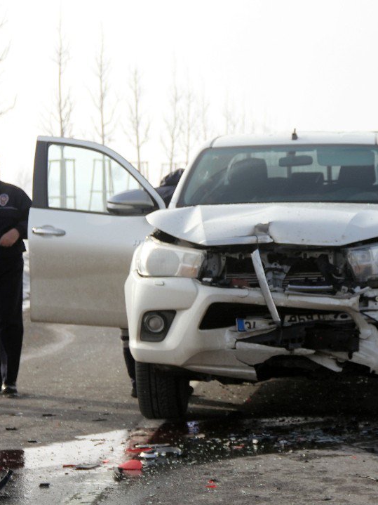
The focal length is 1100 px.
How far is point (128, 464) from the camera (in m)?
5.547
